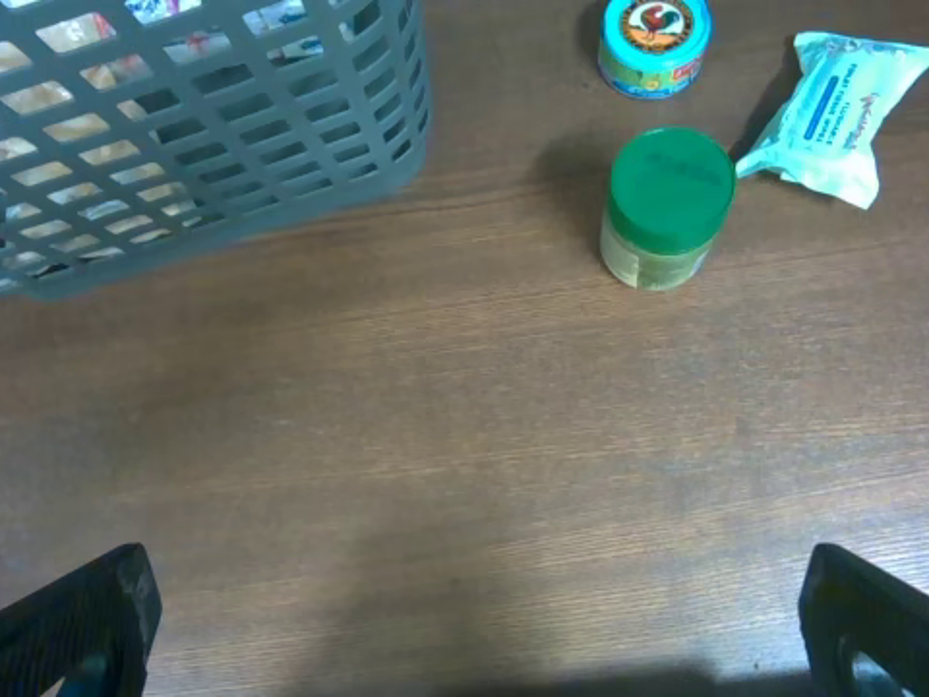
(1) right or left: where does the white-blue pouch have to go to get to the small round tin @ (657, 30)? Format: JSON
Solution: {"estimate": "left"}
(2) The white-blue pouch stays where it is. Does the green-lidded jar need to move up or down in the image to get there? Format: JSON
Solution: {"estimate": "up"}
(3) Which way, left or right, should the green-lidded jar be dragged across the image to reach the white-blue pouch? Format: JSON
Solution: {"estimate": "right"}
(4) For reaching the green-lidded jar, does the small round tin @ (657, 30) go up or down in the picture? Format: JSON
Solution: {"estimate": "down"}
